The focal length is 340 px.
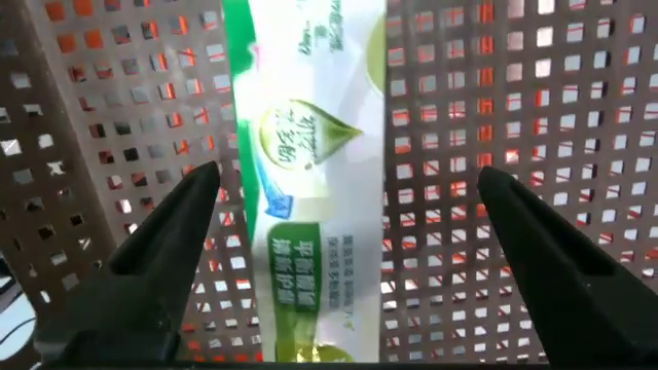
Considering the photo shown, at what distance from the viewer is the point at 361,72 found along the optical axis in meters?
0.102

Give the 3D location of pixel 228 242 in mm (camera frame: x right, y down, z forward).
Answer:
(-47, 27, 163)

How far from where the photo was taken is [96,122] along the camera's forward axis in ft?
0.469

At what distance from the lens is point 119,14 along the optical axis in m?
0.130

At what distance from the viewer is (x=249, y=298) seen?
17.6cm

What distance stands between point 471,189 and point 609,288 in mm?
84

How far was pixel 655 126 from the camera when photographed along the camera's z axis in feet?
0.477

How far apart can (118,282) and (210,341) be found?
13.2 cm

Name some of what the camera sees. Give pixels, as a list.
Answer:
- box (303, 144)

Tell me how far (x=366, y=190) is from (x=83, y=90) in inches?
4.88

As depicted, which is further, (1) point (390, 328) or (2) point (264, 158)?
(1) point (390, 328)

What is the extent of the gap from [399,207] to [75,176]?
0.142 m

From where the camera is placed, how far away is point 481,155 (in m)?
0.149

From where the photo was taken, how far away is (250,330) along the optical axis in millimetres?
184

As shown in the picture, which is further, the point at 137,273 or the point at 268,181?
the point at 268,181

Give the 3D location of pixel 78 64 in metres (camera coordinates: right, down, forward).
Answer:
(-0.100, -0.050, 0.135)

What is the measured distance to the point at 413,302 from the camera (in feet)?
0.580

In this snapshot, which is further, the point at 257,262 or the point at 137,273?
the point at 257,262
